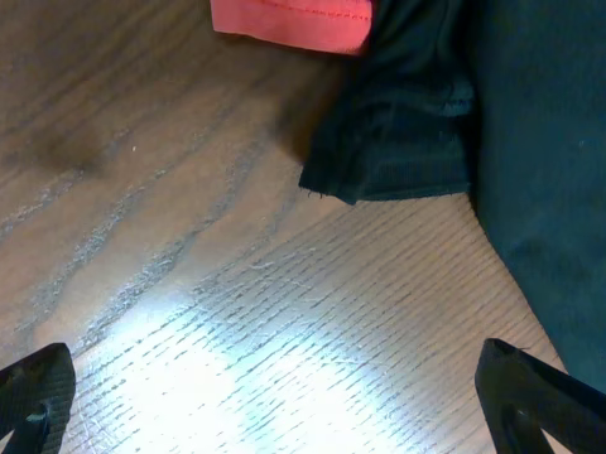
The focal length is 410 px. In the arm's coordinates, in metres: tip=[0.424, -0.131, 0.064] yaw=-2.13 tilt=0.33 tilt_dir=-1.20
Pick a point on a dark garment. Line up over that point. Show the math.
Dark garment: at (571, 58)
Where the gripper would land: (235, 279)
Offset right in the image ≈ 0.116 m
Offset up in the image ≈ 0.084 m
Image right, in the arm's axes = (cos(yaw), sin(yaw)) = (cos(-2.13), sin(-2.13)) = (-0.531, -0.848)
Image up, in the arm's axes = (-sin(yaw), cos(yaw)) = (0.848, -0.531)
Move = offset right · image right + offset up · image up = 0.116 · (-0.531, -0.848) + 0.084 · (0.848, -0.531) = (0.010, -0.143) m
Target = tip + move = (0.424, -0.131) + (0.010, -0.143) = (0.434, -0.274) m
Length of the move = √(0.010² + (-0.143)²) = 0.143 m
Lined up before moving (within 0.02 m)? 0.143 ≥ 0.02, so no
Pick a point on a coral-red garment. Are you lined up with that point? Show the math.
Coral-red garment: at (323, 25)
Where the gripper would land: (235, 279)
Offset right in the image ≈ 0.030 m
Offset up in the image ≈ 0.094 m
Image right, in the arm's axes = (cos(yaw), sin(yaw)) = (cos(-2.13), sin(-2.13)) = (-0.531, -0.848)
Image up, in the arm's axes = (-sin(yaw), cos(yaw)) = (0.848, -0.531)
Move = offset right · image right + offset up · image up = 0.030 · (-0.531, -0.848) + 0.094 · (0.848, -0.531) = (0.064, -0.075) m
Target = tip + move = (0.424, -0.131) + (0.064, -0.075) = (0.488, -0.206) m
Length of the move = √(0.064² + (-0.075)²) = 0.099 m
Lined up (within 0.02 m)? 0.099 ≥ 0.02, so no
